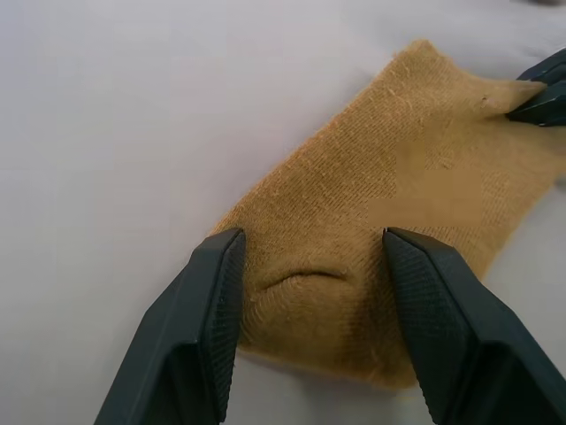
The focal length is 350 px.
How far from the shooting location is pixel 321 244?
100mm

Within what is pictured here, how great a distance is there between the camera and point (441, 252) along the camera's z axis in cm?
7.6

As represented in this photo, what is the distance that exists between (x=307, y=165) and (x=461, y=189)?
58 mm

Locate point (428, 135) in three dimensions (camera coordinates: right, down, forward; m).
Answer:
(0.056, -0.031, 0.133)

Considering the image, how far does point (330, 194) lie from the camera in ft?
0.366

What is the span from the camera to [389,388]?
0.084 meters

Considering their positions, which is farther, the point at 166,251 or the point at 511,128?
the point at 511,128

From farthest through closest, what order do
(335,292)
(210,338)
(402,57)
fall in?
1. (402,57)
2. (335,292)
3. (210,338)

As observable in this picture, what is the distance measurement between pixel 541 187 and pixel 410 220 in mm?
64

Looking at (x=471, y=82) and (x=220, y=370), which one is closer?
(x=220, y=370)

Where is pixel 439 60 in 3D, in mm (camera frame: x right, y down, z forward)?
(68, -67, 148)

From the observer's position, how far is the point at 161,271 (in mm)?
96

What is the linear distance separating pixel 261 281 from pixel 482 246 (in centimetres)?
7.2

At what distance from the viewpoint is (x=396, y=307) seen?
8.7 centimetres

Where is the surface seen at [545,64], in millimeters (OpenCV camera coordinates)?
(124, -72, 161)

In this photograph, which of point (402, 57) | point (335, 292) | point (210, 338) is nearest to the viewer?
point (210, 338)

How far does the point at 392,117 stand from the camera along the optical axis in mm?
129

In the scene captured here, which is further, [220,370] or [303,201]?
[303,201]

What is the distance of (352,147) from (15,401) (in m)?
0.117

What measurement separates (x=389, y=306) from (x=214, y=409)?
5.0cm

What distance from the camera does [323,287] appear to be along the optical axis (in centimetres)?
9.0

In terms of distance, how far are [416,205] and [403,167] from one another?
16 millimetres

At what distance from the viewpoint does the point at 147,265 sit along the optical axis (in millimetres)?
99
